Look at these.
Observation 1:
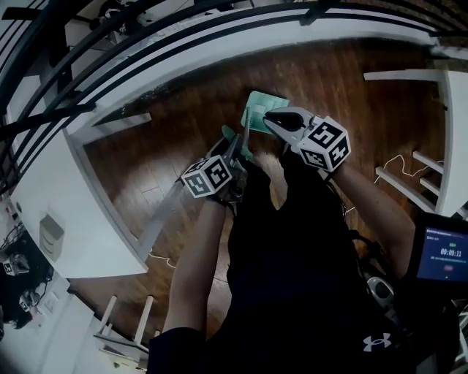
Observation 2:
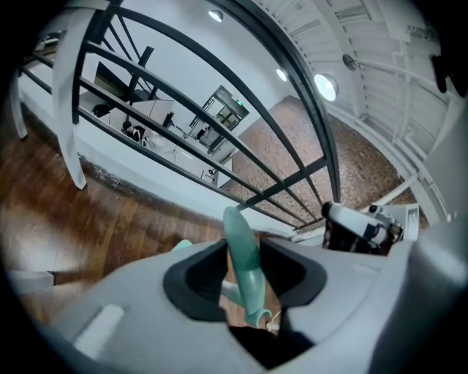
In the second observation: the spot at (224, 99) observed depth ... 3.80 m
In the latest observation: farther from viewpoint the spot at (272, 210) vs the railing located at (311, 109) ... the spot at (272, 210)
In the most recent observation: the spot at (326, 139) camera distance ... 0.44 m
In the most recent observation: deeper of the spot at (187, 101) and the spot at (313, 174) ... the spot at (313, 174)
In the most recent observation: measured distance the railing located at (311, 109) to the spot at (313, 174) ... 2.16 m
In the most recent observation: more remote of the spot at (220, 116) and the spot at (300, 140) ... the spot at (220, 116)
